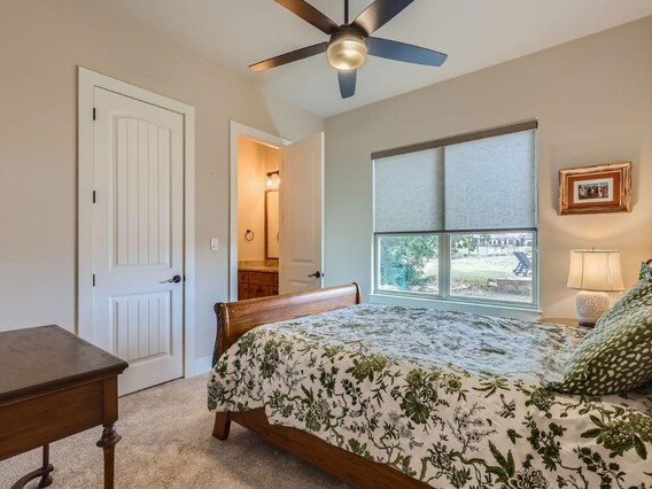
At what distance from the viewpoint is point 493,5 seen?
2.43 metres

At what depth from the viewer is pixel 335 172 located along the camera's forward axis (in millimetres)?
4421

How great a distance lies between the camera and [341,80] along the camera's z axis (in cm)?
252

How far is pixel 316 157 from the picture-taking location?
3.47 metres

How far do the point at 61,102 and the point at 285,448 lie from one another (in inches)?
101

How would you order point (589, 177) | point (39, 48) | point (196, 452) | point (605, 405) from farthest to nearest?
1. point (589, 177)
2. point (39, 48)
3. point (196, 452)
4. point (605, 405)

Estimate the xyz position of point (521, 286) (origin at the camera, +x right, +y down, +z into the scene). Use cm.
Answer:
(174, 37, 319)

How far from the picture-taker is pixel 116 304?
2703 millimetres

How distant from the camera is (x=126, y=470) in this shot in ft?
5.92

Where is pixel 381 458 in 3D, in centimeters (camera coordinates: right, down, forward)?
(22, 83, 140)

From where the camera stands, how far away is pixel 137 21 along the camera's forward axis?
8.93 ft

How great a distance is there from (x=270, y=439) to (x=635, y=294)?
5.90 ft

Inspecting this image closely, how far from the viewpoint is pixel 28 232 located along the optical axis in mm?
2270

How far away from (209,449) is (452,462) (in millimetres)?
1381

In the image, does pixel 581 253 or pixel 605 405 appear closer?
pixel 605 405

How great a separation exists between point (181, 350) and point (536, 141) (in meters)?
3.52

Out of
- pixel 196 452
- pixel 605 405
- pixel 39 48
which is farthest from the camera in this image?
pixel 39 48

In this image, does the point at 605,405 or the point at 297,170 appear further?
the point at 297,170

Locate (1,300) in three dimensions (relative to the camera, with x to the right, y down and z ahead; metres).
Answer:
(-1.94, 0.33, 2.17)

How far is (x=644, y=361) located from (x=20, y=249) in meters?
3.07

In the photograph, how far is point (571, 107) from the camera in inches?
113

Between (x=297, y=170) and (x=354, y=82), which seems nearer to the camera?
(x=354, y=82)

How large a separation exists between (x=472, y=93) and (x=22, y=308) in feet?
12.8
